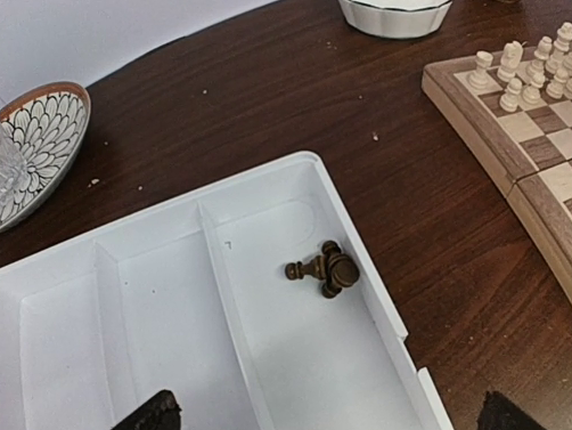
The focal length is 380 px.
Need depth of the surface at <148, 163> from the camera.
Approximately 32.4 centimeters.

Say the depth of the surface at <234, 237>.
Approximately 26.4 centimeters.

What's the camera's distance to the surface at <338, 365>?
Approximately 20.7 centimeters.

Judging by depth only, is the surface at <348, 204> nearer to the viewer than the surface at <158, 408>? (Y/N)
N.

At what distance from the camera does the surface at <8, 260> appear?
Approximately 29.2 centimeters.

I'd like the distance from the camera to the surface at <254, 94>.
Approximately 35.5 centimeters.

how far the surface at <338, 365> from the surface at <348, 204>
Approximately 11.4 centimeters.

